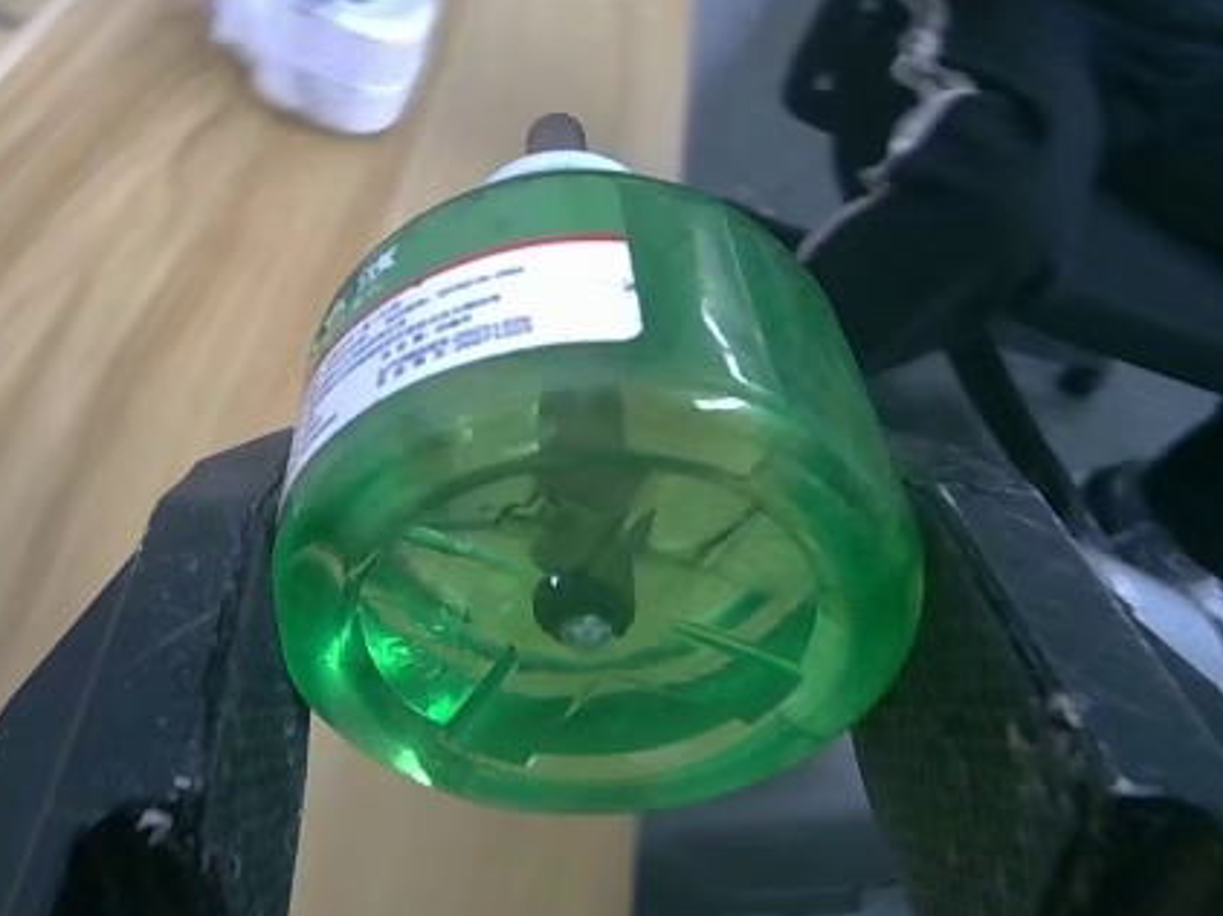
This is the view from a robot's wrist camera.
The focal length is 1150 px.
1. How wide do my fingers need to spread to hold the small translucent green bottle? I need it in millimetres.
About 42 mm.
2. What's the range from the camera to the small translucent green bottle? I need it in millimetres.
About 72 mm.
